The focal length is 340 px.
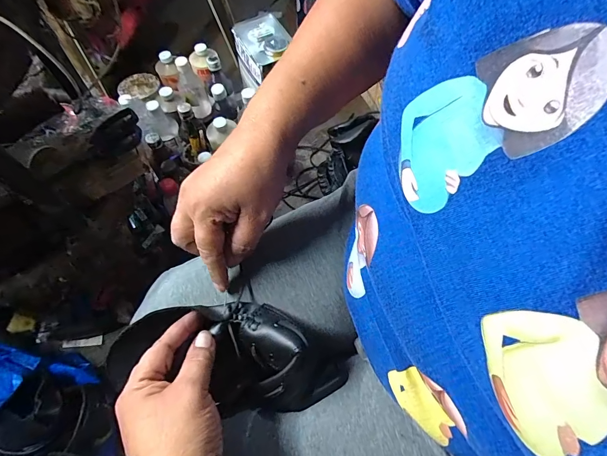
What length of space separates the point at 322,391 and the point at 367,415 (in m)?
0.04

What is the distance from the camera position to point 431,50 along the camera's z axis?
0.15 meters

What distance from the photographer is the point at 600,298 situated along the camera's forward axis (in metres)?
0.11

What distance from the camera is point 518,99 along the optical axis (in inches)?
5.12

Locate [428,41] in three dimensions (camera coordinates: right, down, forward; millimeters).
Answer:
(55, -83, 153)

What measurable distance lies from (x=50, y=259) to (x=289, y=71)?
1.446ft

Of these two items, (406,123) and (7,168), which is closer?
(406,123)

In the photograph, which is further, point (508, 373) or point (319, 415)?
point (319, 415)

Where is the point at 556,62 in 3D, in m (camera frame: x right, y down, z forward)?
(0.091, -0.059, 0.124)

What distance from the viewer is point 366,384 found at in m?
0.29

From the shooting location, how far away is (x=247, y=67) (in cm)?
82.2

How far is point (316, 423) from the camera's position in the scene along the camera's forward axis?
0.27 meters

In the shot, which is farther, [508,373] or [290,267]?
[290,267]

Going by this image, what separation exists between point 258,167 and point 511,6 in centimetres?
17.5

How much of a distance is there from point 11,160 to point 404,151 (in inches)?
16.05

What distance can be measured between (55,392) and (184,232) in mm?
498

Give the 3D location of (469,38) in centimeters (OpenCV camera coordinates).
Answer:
(6.7, -7.7, 13.9)

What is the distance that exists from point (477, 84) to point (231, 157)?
0.577ft

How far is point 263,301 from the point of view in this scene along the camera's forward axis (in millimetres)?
307

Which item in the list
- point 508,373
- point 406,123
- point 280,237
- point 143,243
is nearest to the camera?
point 508,373

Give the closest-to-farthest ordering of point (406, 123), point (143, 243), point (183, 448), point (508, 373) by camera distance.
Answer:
point (508, 373)
point (406, 123)
point (183, 448)
point (143, 243)

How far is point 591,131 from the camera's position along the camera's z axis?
0.372 ft

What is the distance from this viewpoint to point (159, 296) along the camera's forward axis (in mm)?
324
